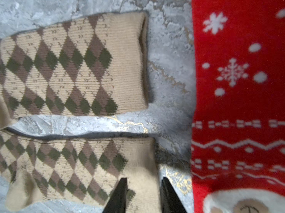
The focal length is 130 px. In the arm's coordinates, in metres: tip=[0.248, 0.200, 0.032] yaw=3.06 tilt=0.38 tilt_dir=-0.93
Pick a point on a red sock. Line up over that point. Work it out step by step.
Red sock: pixel (256, 99)
Spot straight below the gripper: (153, 169)
Error right in the image ~ 0.066 m
Error up in the image ~ 0.062 m
Image right, in the arm's axes = (cos(yaw), sin(yaw)) = (cos(3.06), sin(3.06)) = (-0.997, 0.082)
Image up, in the arm's axes = (-sin(yaw), cos(yaw)) = (-0.082, -0.997)
Move = error right * image right + error up * image up = 0.066 * (-0.997, 0.082) + 0.062 * (-0.082, -0.997) = (-0.071, -0.056) m
Target = tip + move = (0.248, 0.200) + (-0.071, -0.056) = (0.177, 0.144) m
Distance to move = sqrt((-0.071)**2 + (-0.056)**2) = 0.090 m
Lined up already (within 0.02 m)? 0.090 >= 0.02, so no
